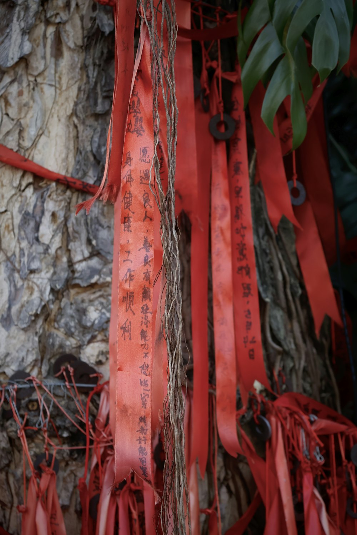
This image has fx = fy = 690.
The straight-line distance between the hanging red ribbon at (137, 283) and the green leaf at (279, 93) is 36.7 centimeters.
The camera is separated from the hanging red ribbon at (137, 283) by 79.8 centimeters.
